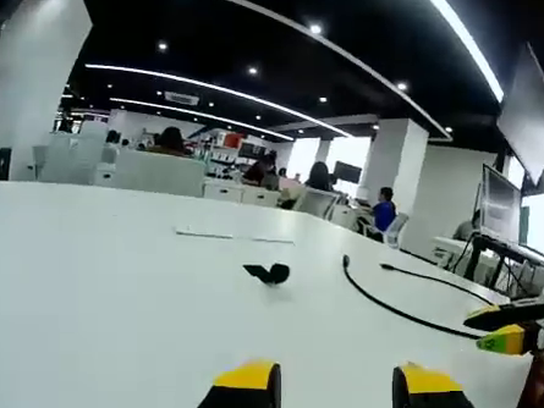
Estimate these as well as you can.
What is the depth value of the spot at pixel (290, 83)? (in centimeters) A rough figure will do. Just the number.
465
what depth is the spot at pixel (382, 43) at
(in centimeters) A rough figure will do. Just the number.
248
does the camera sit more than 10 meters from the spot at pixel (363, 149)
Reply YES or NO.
NO
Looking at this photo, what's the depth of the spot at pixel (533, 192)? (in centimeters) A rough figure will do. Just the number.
87
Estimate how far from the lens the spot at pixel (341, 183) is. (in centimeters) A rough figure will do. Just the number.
505
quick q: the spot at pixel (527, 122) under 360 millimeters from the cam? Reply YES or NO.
NO
